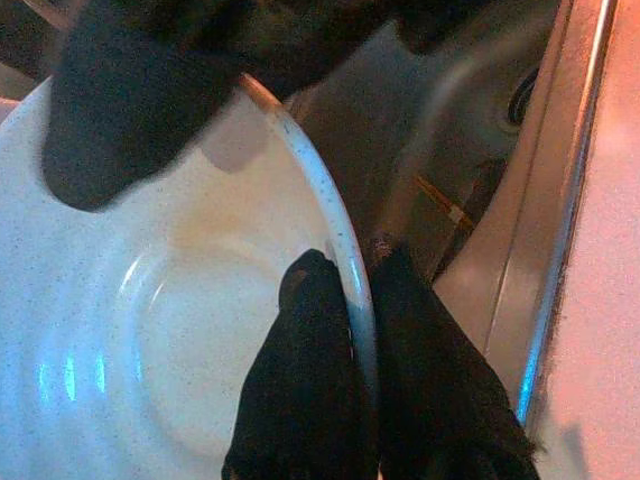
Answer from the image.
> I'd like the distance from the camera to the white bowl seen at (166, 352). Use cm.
15.4 cm
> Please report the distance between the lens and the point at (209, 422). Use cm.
14.1 cm
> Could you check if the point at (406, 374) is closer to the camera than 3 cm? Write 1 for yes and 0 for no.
0
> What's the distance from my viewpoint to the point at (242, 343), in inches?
5.4 in
